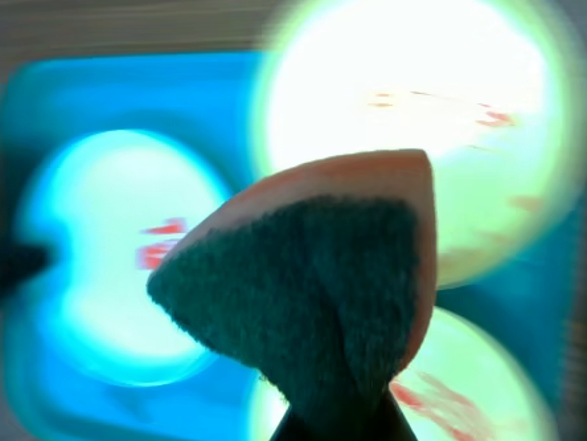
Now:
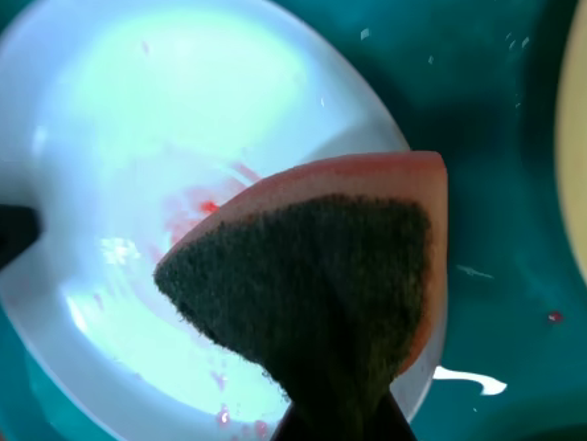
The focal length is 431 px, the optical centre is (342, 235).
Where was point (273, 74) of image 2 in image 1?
[168, 166]
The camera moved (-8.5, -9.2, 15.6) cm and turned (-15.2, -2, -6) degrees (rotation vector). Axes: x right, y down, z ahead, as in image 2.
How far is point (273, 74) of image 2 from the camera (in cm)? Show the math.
In image 1: (168, 166)
Lens distortion: small
Without the rotation = (168, 166) rotated by (15.2, 2, 6) degrees = (186, 23)
Shift in x = 186 - 273 = -87 px
Pixels from centre = 186 - 342 = -156 px
Depth = (focal length * move right - pixels from centre * move ahead) / shift = (431 * (-8.5) - (-156) * 15.6) / (-87) = (-3663.5 - (-2433.6)) / (-87) = -1229.9 / (-87) = 14.1 cm
